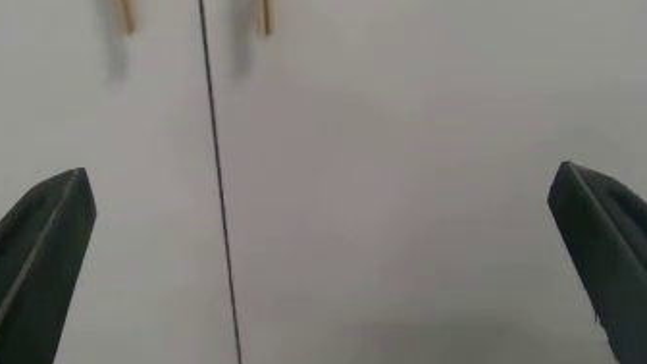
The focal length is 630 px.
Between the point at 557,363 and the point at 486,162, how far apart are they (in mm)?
292

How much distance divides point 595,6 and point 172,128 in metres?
0.27

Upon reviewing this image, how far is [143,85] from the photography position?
0.40 meters

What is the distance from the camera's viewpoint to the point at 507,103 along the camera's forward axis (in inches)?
16.74

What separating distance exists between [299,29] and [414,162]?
0.438 feet

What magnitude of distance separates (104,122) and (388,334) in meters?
0.33

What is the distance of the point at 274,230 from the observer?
49.7 centimetres

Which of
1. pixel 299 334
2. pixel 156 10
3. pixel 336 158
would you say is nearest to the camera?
pixel 156 10

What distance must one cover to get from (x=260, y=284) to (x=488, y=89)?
251 mm

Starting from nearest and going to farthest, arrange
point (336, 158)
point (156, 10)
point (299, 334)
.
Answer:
1. point (156, 10)
2. point (336, 158)
3. point (299, 334)

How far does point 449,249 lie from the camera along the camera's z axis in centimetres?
52.0

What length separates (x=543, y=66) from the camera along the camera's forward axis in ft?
1.34

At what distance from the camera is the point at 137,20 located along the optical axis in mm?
372

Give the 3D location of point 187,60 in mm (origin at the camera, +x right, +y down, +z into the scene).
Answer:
(-86, -76, 392)

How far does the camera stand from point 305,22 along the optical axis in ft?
1.24

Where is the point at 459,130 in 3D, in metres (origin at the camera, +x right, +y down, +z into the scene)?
(0.090, -0.035, 0.438)

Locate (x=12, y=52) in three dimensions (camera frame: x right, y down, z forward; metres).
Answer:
(-0.195, -0.081, 0.382)

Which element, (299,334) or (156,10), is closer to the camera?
(156,10)

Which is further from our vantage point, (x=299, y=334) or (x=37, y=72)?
(x=299, y=334)

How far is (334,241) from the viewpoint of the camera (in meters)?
0.51

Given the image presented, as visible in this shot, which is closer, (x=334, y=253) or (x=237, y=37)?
(x=237, y=37)

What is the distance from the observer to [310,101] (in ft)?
1.37

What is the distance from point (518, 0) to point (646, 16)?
0.255 ft
